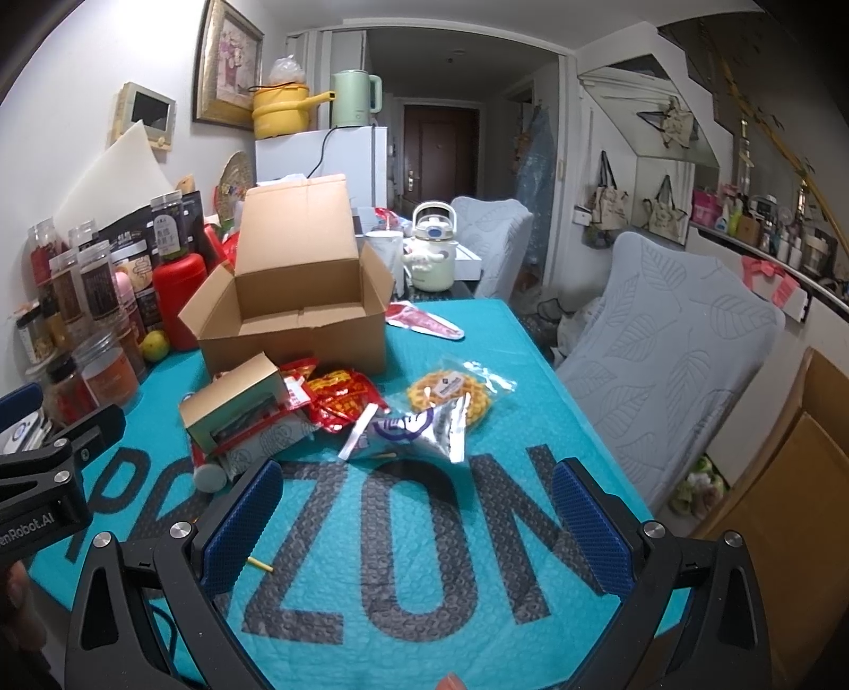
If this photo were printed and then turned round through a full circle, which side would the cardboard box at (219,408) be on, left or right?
left

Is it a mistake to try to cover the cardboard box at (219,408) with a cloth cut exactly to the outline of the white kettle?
no

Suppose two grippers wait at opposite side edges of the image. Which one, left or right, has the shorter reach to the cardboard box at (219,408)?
left

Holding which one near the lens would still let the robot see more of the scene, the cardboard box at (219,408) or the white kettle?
the cardboard box

